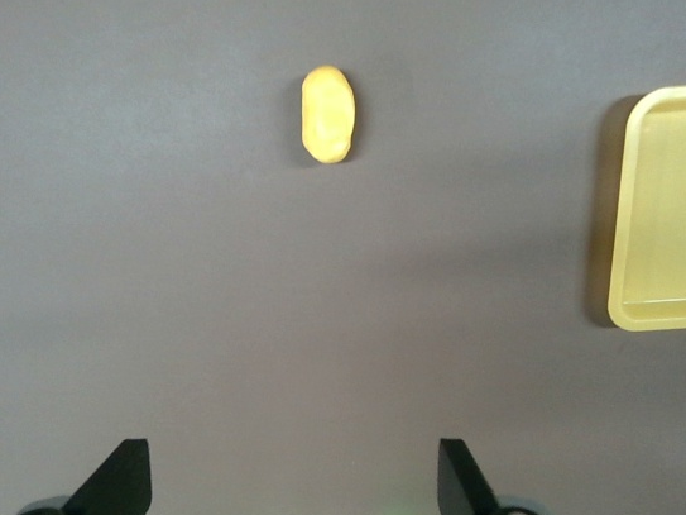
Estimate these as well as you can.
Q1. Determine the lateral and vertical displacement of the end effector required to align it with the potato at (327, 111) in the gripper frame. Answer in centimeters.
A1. right: 1.1 cm and up: 19.8 cm

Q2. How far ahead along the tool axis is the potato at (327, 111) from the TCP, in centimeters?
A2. ~31.0 cm

